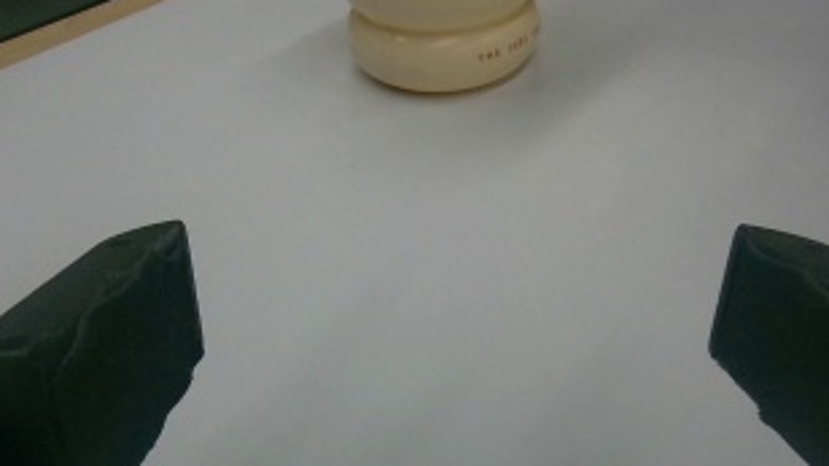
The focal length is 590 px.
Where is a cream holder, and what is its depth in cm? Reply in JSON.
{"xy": [445, 25], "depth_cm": 27.2}
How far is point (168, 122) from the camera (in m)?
0.31
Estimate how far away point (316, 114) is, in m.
0.30
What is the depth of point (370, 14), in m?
0.28
